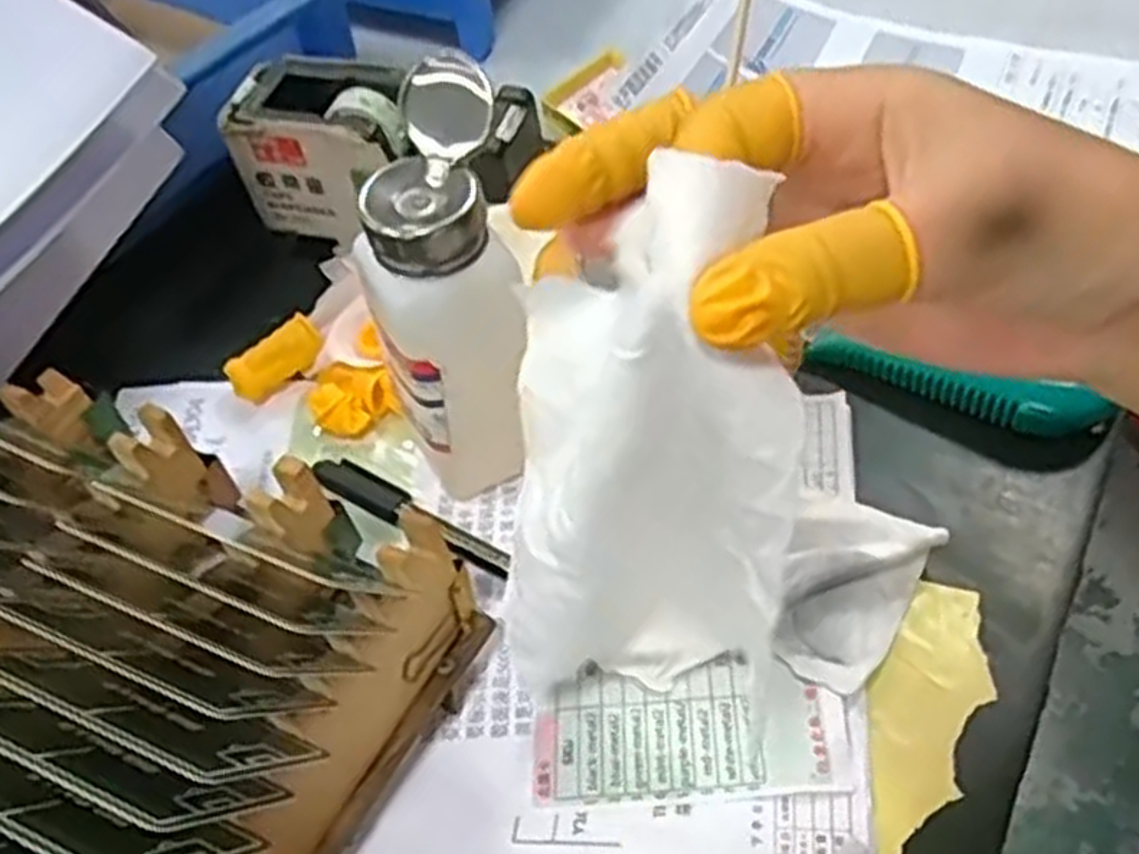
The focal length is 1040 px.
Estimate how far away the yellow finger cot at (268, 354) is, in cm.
45.6
